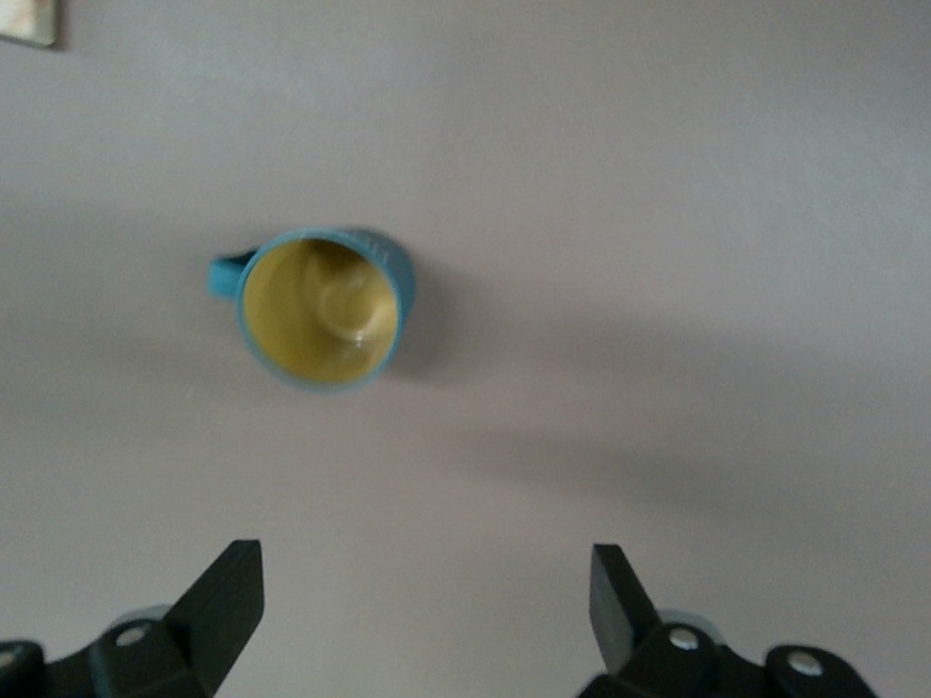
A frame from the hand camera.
**Gripper needs to go left or right to reach the cup?
[A] left
[B] right**
[A]

**How far must you still advance to be level with the cup?
[A] 0.101 metres
[B] 0.222 metres
[C] 0.488 metres**
[B]

**Should the gripper go up or down in the onboard camera view so it's aimed squarely at the cup?
[A] up
[B] down**
[A]

